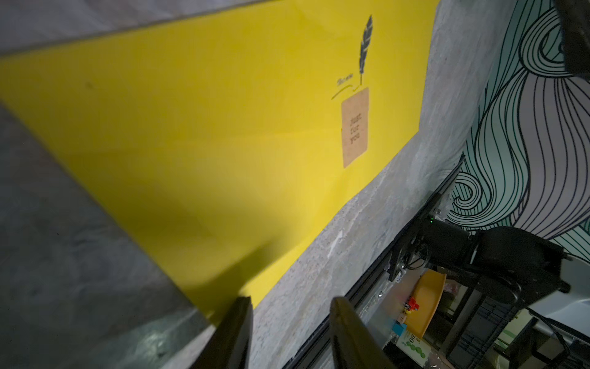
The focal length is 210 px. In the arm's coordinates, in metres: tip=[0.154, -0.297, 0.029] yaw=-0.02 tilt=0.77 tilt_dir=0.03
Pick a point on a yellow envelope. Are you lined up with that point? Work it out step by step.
Yellow envelope: at (187, 116)
Going straight down, the gripper lands at: (262, 275)
Error right in the image ≈ -0.023 m
Error up in the image ≈ 0.079 m
Image right, in the arm's axes = (cos(yaw), sin(yaw)) = (cos(-0.02), sin(-0.02)) = (1.000, -0.020)
Image up, in the arm's axes = (-sin(yaw), cos(yaw)) = (0.020, 1.000)
Move = error right · image right + error up · image up = -0.023 · (1.000, -0.020) + 0.079 · (0.020, 1.000) = (-0.021, 0.079) m
New position = tip + move = (0.154, -0.297) + (-0.021, 0.079) = (0.133, -0.218) m
Length of the move = √((-0.021)² + 0.079²) = 0.082 m
Lined up (within 0.02 m)? 0.082 ≥ 0.02, so no
